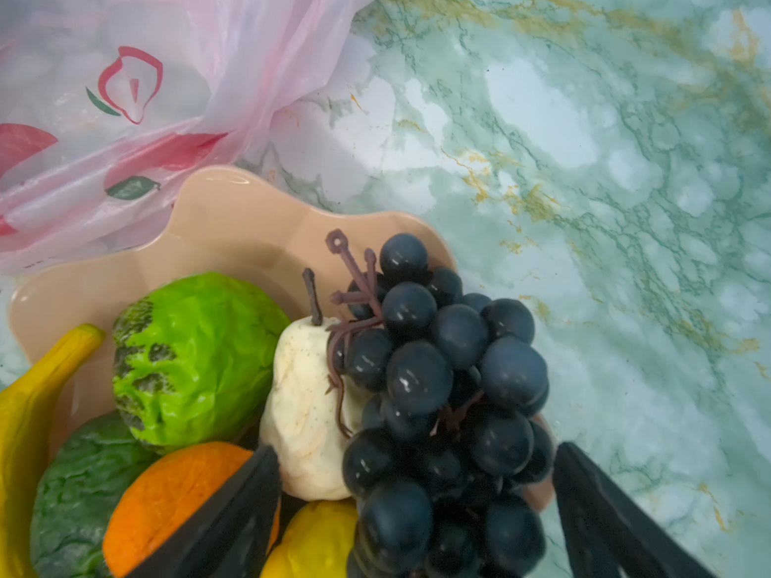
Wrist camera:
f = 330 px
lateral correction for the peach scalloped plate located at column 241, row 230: left 8.2 cm
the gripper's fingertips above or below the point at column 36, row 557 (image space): above
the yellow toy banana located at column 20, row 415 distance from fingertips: 16.7 cm
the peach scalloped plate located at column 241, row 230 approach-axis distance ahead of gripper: 9.1 cm
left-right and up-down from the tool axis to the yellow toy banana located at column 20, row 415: left 16.2 cm, down 2.3 cm
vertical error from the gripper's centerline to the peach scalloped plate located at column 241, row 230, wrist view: up 3.4 cm
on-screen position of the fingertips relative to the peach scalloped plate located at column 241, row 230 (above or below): below
